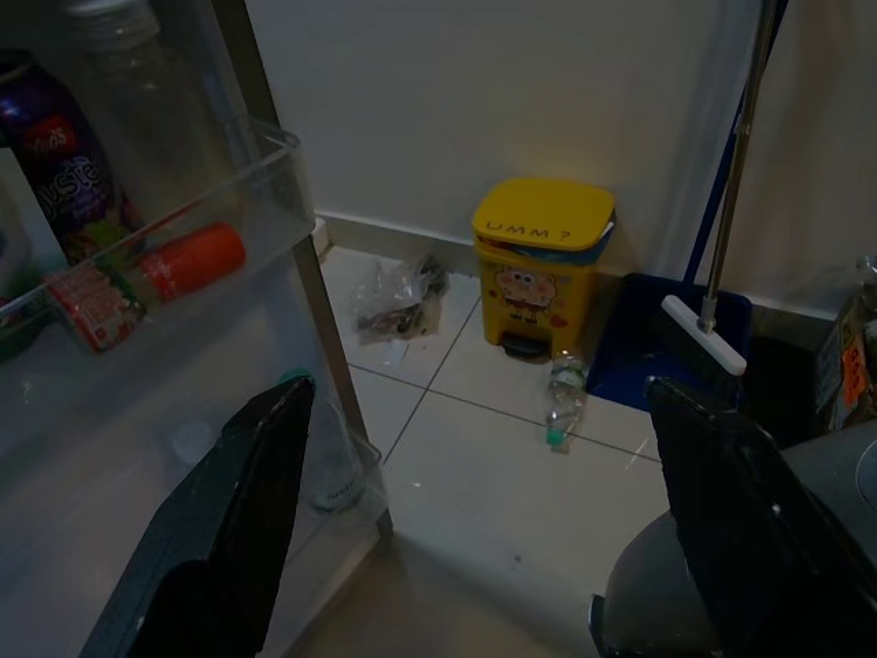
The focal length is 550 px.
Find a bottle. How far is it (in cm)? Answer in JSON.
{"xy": [567, 373], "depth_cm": 103.5}
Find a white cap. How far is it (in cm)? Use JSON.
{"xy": [104, 26], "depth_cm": 24.1}
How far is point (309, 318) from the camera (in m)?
0.448
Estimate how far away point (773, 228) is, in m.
0.942
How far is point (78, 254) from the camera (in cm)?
27.5
